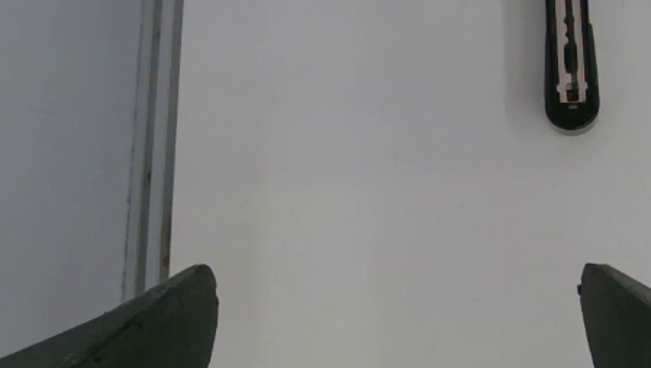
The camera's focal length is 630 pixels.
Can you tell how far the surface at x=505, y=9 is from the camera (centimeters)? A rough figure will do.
Somewhere near 36 cm.
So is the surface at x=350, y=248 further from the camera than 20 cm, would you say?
Yes.
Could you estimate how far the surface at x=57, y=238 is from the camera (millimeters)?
Approximately 412 mm.
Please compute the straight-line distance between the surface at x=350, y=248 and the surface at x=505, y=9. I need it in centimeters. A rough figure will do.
About 17 cm.
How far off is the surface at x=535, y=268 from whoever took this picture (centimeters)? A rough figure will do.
Roughly 32 cm from the viewpoint.
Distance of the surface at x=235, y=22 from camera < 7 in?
No.
